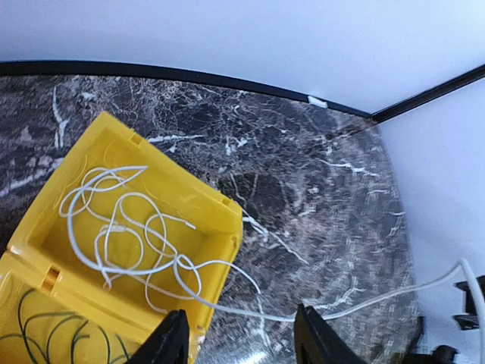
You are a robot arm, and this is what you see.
[request] Were the black frame rail near (151, 73) exchanged with an item placed at the very middle of the picture, in which direction, left or right, would the black frame rail near (151, 73) be carried?
[reply] right
[request] If you kept only the pixel columns with index below width / 2, would the black frame rail near (151, 73) still be visible?
[reply] yes
